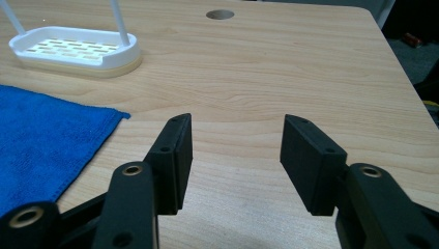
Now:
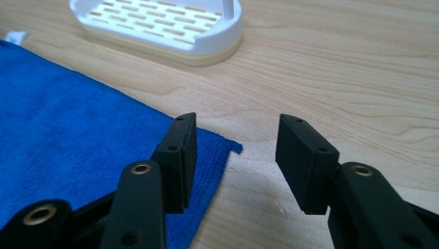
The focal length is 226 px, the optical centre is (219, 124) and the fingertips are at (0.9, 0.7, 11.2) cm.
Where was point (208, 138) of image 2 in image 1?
[106, 111]
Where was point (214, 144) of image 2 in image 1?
[110, 114]
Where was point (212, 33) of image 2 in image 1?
[115, 53]
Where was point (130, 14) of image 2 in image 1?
[60, 49]
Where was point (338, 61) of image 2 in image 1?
[200, 68]
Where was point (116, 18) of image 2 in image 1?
[48, 52]
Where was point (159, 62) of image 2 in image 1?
[80, 77]
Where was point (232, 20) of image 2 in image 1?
[129, 46]
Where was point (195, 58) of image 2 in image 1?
[105, 71]
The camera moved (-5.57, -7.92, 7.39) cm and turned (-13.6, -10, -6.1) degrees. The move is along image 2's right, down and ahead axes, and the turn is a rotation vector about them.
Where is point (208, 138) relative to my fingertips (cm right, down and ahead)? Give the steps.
In image 1: (106, 111)
Lens distortion: small
Corrected for the turn = (106, 111) rotated by (13.6, 10, 6.1) degrees = (153, 48)
Shift in y = 48 - 138 = -90 px
Pixels from centre = 48 - 124 = -76 px
Depth = (focal length * move down - pixels from centre * move ahead) / shift = (226 * (-7.92) - (-76) * 7.39) / (-90) = (-1789.92 - (-561.64)) / (-90) = -1228.28 / (-90) = 13.6 cm
Right of the camera = (x - centre x) * depth / focal length = (208 - 219) * 13.6 / 226 = -0.7 cm
Down from the camera = (y - centre y) * depth / focal length = (138 - 124) * 13.6 / 226 = 0.8 cm
Offset = (right, down, depth) - fingertips = (-0.7, 0.8, 13.6) - (0.9, 0.7, 11.2) = (-1.6, 0.1, 2.4) cm
Between the fingers? no
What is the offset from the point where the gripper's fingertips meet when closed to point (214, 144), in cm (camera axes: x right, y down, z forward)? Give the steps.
In image 1: (110, 114)
Lens distortion: small
Corrected for the turn = (110, 114) rotated by (13.6, 10, 6.1) degrees = (156, 52)
Shift in y = 52 - 144 = -92 px
Pixels from centre = 52 - 124 = -72 px
Depth = (focal length * move down - pixels from centre * move ahead) / shift = (226 * (-7.92) - (-72) * 7.39) / (-92) = (-1789.92 - (-532.08)) / (-92) = -1257.84 / (-92) = 13.7 cm
Right of the camera = (x - centre x) * depth / focal length = (214 - 219) * 13.7 / 226 = -0.3 cm
Down from the camera = (y - centre y) * depth / focal length = (144 - 124) * 13.7 / 226 = 1.2 cm
Offset = (right, down, depth) - fingertips = (-0.3, 1.2, 13.7) - (0.9, 0.7, 11.2) = (-1.2, 0.5, 2.5) cm
Between the fingers? no
